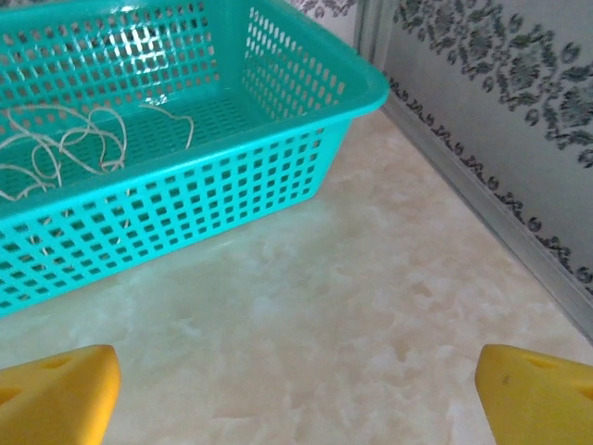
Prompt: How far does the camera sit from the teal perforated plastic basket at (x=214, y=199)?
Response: approximately 231mm

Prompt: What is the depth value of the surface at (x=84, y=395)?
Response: approximately 79mm

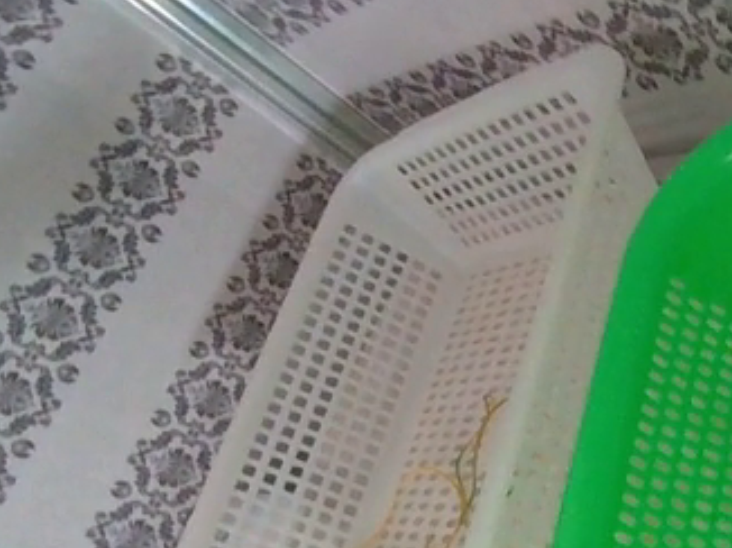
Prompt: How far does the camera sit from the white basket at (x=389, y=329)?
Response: approximately 613mm

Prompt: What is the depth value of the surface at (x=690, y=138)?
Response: approximately 539mm

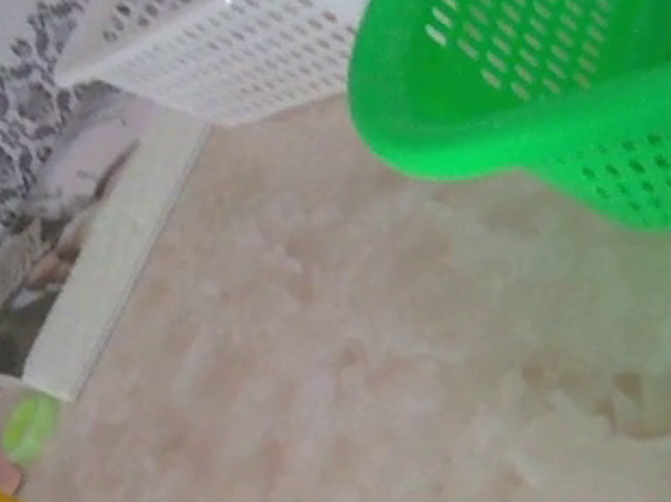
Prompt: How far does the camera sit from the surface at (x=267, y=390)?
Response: approximately 383mm

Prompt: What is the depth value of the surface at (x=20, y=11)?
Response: approximately 686mm

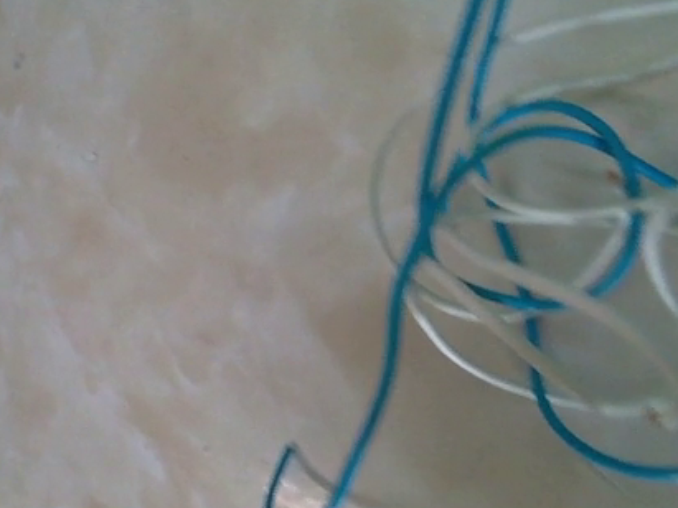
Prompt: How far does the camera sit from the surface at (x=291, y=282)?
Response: approximately 146mm

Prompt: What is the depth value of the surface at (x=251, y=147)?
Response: approximately 159mm

